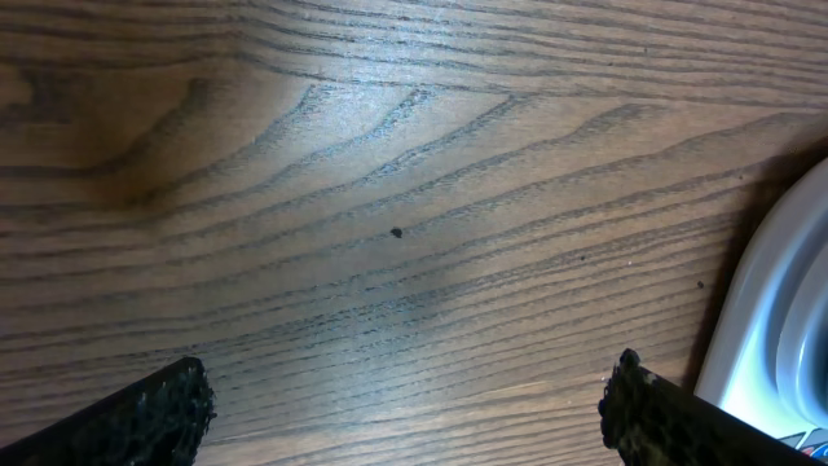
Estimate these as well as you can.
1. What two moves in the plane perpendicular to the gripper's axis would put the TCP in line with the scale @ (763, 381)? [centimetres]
You'd move 16.6 cm to the right and 7.8 cm down.
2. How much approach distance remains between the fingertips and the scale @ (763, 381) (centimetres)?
Roughly 7.6 cm.
